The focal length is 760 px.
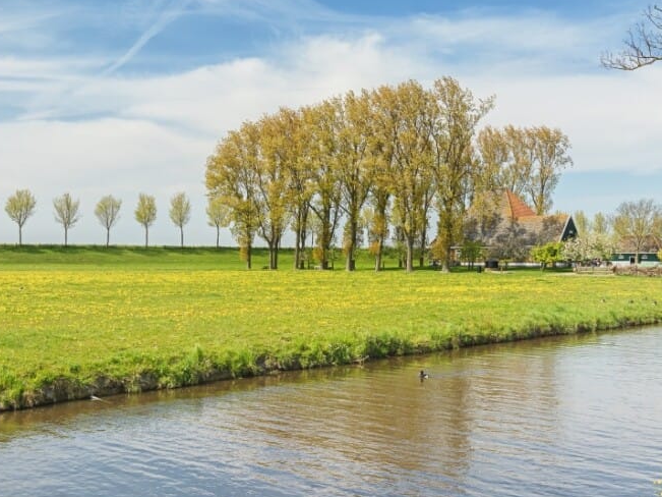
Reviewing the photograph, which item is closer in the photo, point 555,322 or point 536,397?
point 536,397

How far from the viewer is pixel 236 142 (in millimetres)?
72291

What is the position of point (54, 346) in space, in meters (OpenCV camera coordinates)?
(-6.66, 2.36, 18.54)

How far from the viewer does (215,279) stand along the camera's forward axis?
50090 millimetres

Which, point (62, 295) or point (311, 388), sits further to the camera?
point (62, 295)

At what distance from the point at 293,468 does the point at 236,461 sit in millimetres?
988

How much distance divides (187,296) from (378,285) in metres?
13.8

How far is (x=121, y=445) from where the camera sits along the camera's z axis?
12.4 metres

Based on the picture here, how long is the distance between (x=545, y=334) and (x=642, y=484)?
18.5m

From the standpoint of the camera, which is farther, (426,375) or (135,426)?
(426,375)

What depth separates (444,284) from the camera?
4788 cm

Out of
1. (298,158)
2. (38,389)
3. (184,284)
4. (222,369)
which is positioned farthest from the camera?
(298,158)

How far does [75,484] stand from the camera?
10.4 m

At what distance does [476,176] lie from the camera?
6961 centimetres

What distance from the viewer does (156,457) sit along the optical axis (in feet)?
38.5

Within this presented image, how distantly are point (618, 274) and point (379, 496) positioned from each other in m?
63.3

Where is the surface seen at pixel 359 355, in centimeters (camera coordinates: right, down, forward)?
(79, 295, 2104)

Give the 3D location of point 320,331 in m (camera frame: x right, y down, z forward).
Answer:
(-0.30, 2.45, 22.69)

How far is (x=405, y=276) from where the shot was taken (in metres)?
57.8

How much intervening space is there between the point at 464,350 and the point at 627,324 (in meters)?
11.4

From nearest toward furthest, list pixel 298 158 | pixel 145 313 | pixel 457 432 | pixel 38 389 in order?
1. pixel 457 432
2. pixel 38 389
3. pixel 145 313
4. pixel 298 158

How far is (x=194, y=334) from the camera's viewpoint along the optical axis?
21.4m

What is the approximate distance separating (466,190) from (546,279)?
21.1m
